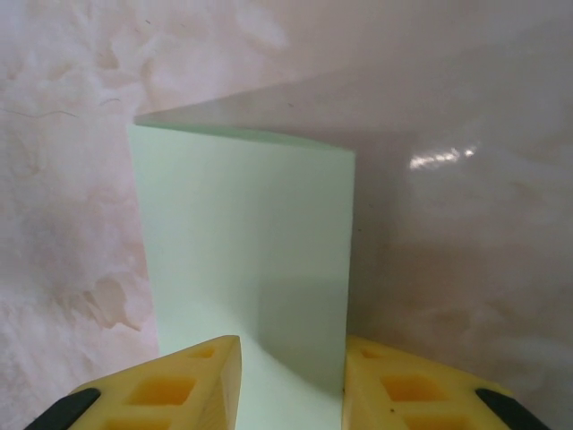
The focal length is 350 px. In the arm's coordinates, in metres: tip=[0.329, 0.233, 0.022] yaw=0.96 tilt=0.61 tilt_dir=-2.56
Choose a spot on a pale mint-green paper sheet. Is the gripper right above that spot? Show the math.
Pale mint-green paper sheet: pixel (245, 210)
Going straight down, the gripper lands at: (301, 340)
Gap right in the image ≈ -0.018 m
Gap up in the image ≈ 0.035 m
Image right, in the arm's axes = (cos(yaw), sin(yaw)) = (cos(0.96), sin(0.96)) = (0.574, 0.819)
Image up, in the arm's axes = (-sin(yaw), cos(yaw)) = (-0.819, 0.574)
Move = gap right × image right + gap up × image up = -0.018 × (0.574, 0.819) + 0.035 × (-0.819, 0.574) = (-0.039, 0.005) m
Target = tip + move = (0.329, 0.233) + (-0.039, 0.005) = (0.290, 0.238) m
Distance to move = √((-0.039)² + 0.005²) = 0.039 m
Lined up (within 0.02 m)? 0.039 ≥ 0.02, so no
